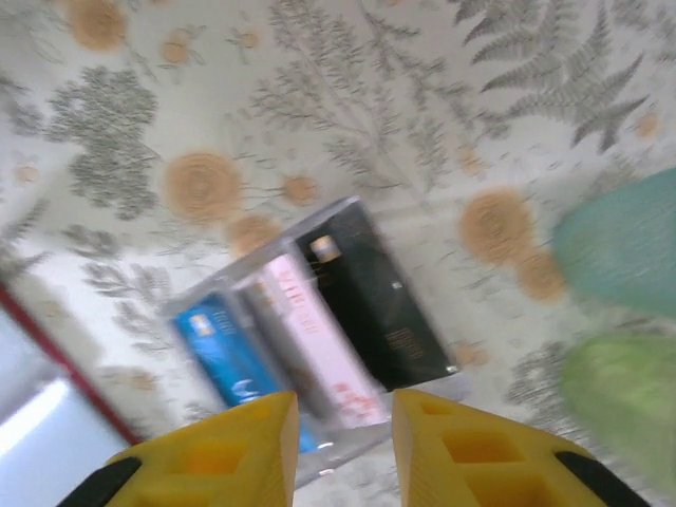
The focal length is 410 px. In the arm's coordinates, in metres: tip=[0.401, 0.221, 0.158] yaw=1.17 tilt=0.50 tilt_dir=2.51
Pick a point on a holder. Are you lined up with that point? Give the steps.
Holder: at (32, 424)
Where the gripper would land: (318, 343)
Error right in the image ≈ -0.144 m
Error up in the image ≈ -0.044 m
Image right, in the arm's axes = (cos(yaw), sin(yaw)) = (cos(1.17), sin(1.17)) = (0.390, 0.921)
Image up, in the arm's axes = (-sin(yaw), cos(yaw)) = (-0.921, 0.390)
Move = error right × image right + error up × image up = -0.144 × (0.390, 0.921) + (-0.044) × (-0.921, 0.390) = (-0.016, -0.150) m
Target = tip + move = (0.401, 0.221) + (-0.016, -0.150) = (0.385, 0.071) m
Distance to move = √((-0.016)² + (-0.150)²) = 0.151 m
Lined up (within 0.02 m)? 0.151 ≥ 0.02, so no
